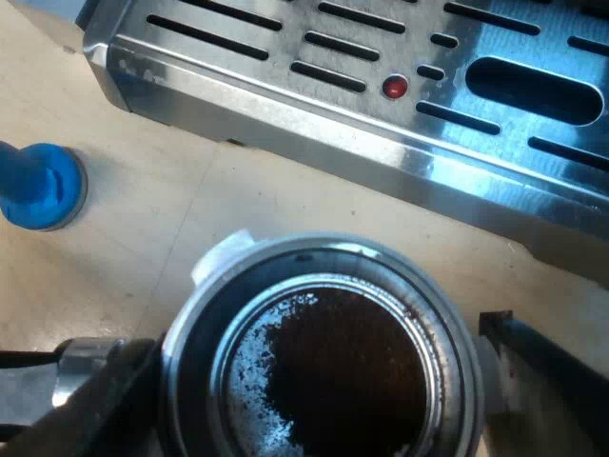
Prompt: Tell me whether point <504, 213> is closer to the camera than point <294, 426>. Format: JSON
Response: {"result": false}

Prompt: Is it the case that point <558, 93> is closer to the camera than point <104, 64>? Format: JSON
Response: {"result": true}

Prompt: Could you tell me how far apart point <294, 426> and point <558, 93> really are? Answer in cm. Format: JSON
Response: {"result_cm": 19.8}

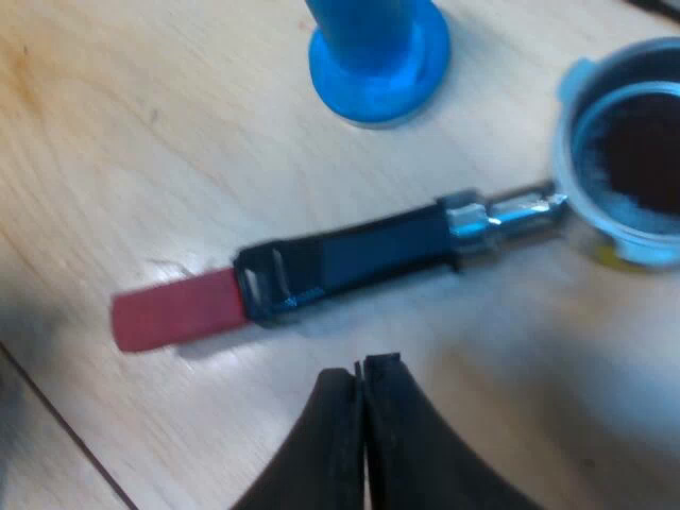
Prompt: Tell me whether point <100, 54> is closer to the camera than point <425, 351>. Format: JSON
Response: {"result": false}

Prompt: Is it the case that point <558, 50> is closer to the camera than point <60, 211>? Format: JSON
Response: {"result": true}

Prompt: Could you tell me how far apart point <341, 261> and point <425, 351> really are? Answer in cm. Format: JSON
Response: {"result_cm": 4.4}

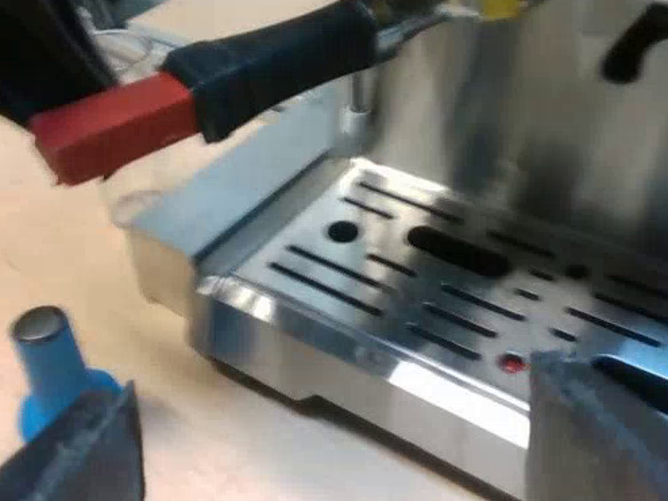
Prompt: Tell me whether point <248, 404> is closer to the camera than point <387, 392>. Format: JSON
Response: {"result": false}

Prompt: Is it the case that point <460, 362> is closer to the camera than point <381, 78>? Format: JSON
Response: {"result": true}

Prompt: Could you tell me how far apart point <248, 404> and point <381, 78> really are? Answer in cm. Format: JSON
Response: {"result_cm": 18.0}

